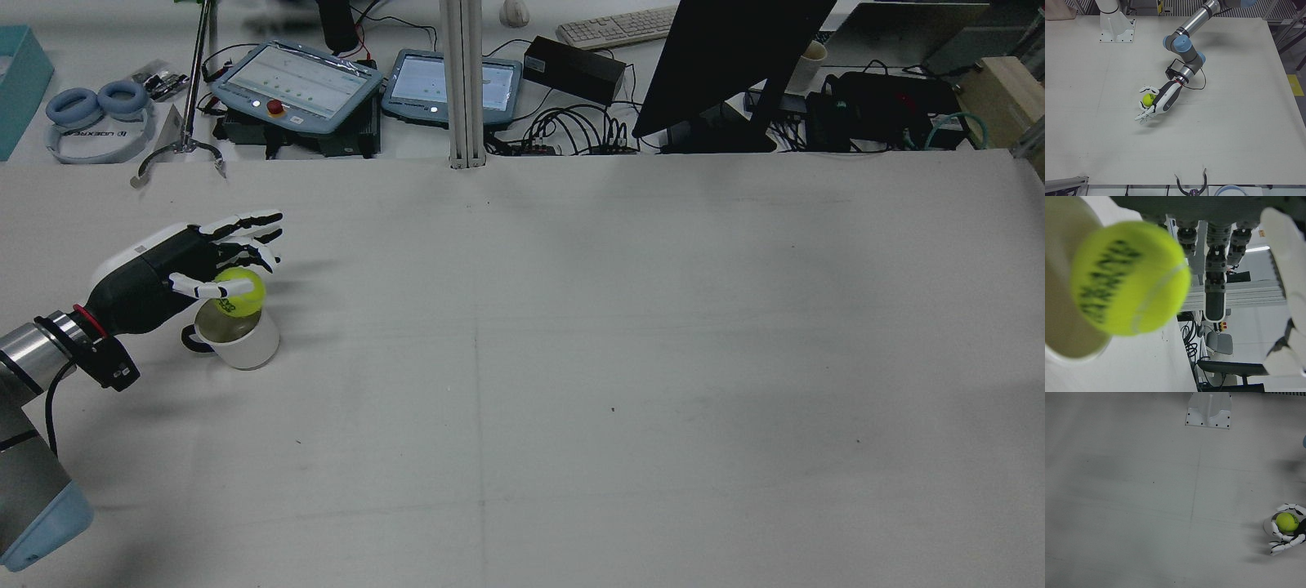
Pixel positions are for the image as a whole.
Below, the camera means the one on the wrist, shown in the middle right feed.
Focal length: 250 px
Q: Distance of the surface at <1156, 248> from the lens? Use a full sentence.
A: The distance between the lens and the surface at <1156, 248> is 4.9 in.
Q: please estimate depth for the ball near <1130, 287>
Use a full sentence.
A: Measured from the camera, the ball near <1130, 287> is 4.9 in away.
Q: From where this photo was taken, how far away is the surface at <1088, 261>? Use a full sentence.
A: Along the camera's viewing axis, the surface at <1088, 261> is 5.1 in out.
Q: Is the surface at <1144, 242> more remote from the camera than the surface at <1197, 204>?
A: yes
